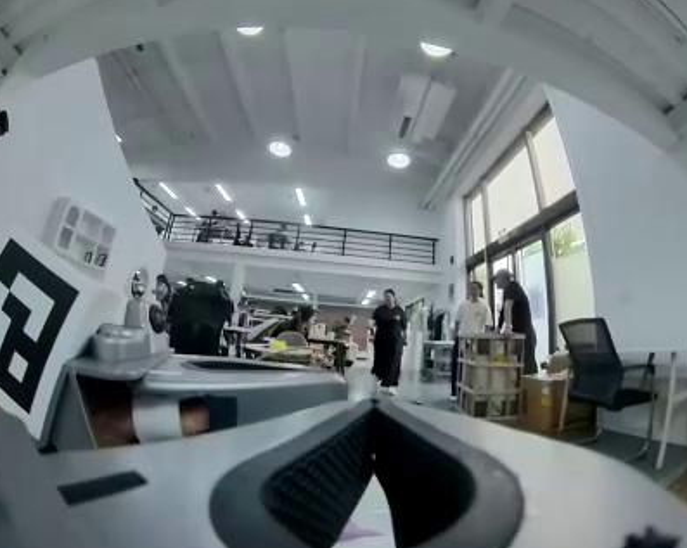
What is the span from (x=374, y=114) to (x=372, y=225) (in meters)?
2.722

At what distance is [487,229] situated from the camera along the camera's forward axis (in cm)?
475.4

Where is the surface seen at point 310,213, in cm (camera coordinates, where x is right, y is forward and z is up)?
(-89.2, 689.6, 160.9)

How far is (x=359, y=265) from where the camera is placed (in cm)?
630.8

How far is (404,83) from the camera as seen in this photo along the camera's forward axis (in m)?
3.886

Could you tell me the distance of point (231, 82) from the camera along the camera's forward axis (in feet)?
16.158

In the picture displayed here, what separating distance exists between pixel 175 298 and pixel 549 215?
14.703ft

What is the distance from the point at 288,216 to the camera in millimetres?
7056

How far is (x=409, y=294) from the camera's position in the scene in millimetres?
6909

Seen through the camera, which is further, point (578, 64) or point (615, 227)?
point (615, 227)

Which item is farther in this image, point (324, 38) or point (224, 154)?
point (224, 154)

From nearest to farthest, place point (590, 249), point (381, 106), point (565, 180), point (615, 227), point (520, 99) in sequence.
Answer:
1. point (615, 227)
2. point (590, 249)
3. point (565, 180)
4. point (520, 99)
5. point (381, 106)

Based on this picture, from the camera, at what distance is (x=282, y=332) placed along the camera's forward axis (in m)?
2.512

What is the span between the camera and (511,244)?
3.845 meters

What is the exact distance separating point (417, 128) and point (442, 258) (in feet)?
10.381

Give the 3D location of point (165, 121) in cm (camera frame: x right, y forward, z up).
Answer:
(-483.4, 580.6, 396.2)

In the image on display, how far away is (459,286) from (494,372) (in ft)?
10.807

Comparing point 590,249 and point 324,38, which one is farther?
point 324,38

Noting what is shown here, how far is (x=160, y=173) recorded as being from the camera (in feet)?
21.261

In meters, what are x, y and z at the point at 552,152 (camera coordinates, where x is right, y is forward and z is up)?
(3.039, 2.905, 1.829)

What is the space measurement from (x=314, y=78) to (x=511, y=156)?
419.0cm

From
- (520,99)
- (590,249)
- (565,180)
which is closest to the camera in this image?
(590,249)

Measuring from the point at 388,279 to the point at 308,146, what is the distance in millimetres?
4048
